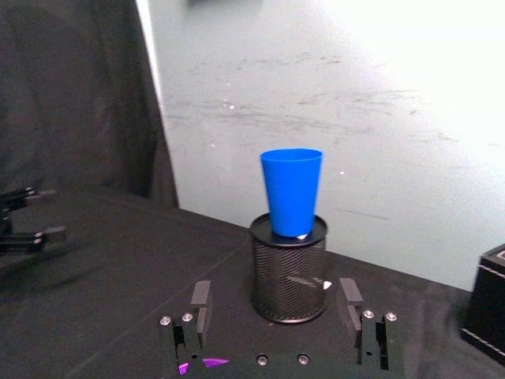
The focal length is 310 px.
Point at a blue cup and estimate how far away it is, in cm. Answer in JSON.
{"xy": [292, 170], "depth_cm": 28.9}
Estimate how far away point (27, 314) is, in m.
0.367
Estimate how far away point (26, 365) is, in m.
0.298
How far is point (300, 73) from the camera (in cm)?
70.1
